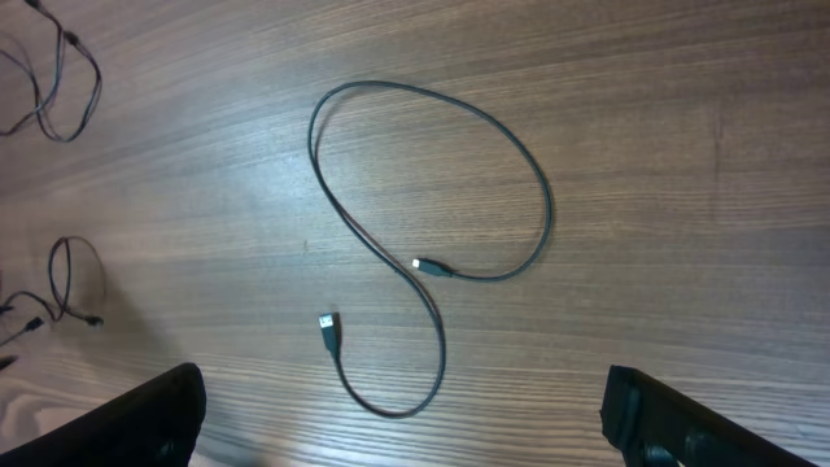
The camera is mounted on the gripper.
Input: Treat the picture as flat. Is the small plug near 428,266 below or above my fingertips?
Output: above
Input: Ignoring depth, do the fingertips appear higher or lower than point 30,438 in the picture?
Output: higher
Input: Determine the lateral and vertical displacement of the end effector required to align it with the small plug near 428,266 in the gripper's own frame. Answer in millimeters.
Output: 15 millimeters to the right, 126 millimeters down
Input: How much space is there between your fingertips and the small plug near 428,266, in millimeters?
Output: ~310 millimeters
